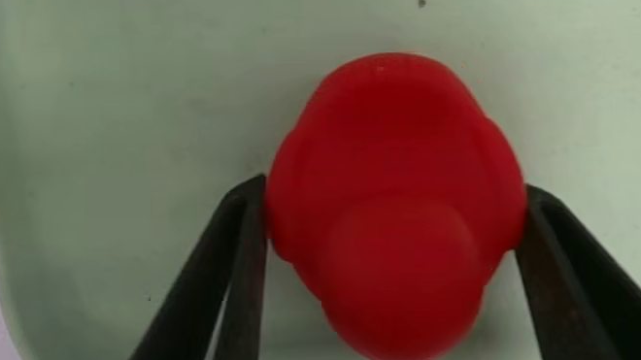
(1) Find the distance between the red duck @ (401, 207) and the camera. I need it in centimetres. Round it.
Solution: 11cm
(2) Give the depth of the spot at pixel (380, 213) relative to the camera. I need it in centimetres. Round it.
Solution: 11cm
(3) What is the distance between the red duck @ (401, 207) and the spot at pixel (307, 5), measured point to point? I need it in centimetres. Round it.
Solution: 4cm
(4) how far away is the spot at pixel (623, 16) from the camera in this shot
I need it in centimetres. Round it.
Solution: 12cm
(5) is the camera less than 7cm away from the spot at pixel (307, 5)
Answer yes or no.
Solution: No
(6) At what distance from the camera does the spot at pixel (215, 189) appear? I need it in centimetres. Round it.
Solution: 13cm
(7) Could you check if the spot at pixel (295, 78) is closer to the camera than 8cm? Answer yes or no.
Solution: No
